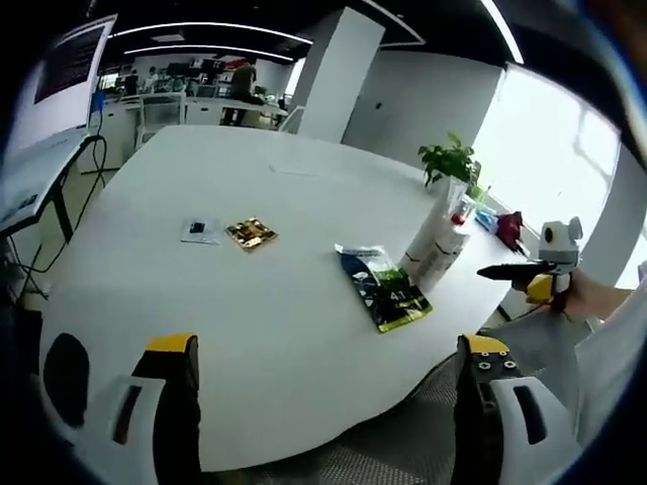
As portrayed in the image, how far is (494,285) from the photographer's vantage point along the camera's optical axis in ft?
1.530

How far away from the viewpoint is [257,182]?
46.9cm

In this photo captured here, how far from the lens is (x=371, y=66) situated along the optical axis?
2.852 meters

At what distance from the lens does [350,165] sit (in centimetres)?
86.3

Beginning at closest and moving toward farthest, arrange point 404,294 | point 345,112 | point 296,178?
point 404,294 < point 296,178 < point 345,112

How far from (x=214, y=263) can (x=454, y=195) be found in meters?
0.357

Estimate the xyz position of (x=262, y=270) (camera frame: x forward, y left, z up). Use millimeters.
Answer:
(272, 87, -37)

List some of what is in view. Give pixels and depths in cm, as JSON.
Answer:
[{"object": "pale flat packet", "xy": [200, 231], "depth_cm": 28.4}, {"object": "big white table", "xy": [253, 304], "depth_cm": 22.6}, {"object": "potted plant", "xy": [449, 162], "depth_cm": 90.5}, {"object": "small gold packet", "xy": [251, 233], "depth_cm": 31.9}, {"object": "skincare products", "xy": [436, 241], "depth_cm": 31.5}]

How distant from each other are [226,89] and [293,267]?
450.6cm

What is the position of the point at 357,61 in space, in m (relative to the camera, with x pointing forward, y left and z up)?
(2.143, -0.405, 2.500)

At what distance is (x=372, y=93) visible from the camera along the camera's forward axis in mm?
2952

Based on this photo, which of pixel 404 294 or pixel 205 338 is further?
pixel 404 294

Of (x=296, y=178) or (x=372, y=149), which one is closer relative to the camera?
(x=296, y=178)

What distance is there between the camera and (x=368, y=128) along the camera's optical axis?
3.173 m

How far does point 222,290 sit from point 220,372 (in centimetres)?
10.0

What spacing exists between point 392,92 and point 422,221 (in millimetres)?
3169

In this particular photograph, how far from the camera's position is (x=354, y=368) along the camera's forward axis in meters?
0.201

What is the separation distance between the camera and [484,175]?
194.0 centimetres
